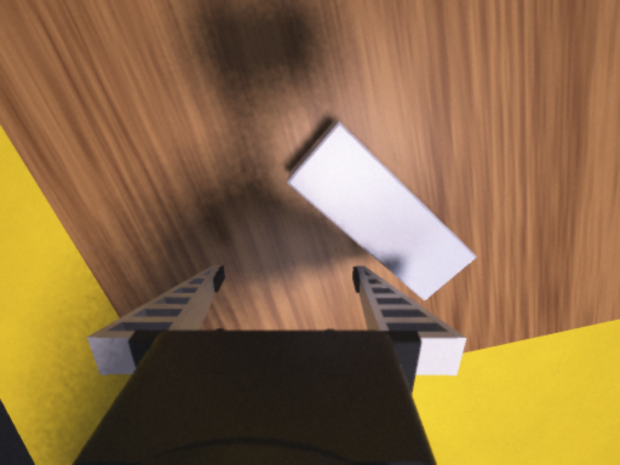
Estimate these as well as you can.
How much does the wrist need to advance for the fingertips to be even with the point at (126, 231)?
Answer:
1.9 cm
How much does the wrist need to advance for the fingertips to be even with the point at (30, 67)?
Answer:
2.0 cm
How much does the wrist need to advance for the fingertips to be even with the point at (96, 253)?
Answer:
1.8 cm
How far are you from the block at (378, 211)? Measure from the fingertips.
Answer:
5.6 cm
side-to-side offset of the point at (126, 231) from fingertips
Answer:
Left by 9.2 cm
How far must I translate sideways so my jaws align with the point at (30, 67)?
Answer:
Left by 11.7 cm
